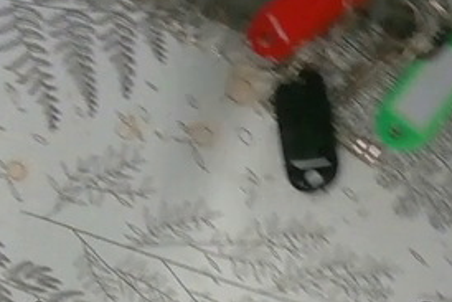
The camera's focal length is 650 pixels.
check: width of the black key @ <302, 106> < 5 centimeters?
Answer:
yes
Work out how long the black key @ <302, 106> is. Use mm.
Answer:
44 millimeters
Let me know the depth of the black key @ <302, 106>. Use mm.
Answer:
249 millimeters
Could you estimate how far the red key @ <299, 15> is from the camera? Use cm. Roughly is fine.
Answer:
23 centimeters
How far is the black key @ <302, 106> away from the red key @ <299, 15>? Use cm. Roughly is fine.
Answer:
3 centimeters
